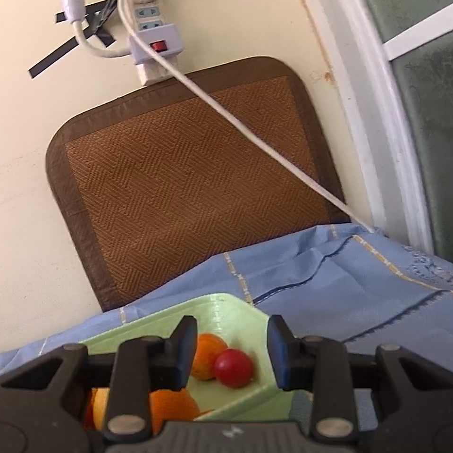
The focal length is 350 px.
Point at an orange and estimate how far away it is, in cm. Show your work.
Location: (208, 353)
Edge pixels: (205, 381), (214, 334)
Size in pixels = √((214 - 205)² + (381 - 334)²) = 48 px
Real size ≈ 3.7 cm
Distance from the camera = focal length × real size / size in pixels = 350 × 3.7 / 48 = 27.0 cm
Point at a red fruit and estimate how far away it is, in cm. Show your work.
Location: (234, 367)
Edge pixels: (221, 384), (247, 354)
Size in pixels = √((247 - 221)² + (384 - 354)²) = 40 px
Real size ≈ 2.8 cm
Distance from the camera = focal length × real size / size in pixels = 350 × 2.8 / 40 = 24.5 cm
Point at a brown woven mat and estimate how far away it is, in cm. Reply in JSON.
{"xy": [182, 183], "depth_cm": 46.6}
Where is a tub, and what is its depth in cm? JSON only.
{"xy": [220, 308], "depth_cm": 29.5}
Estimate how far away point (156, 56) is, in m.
0.355
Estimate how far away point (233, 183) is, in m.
0.475
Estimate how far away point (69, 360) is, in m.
0.079
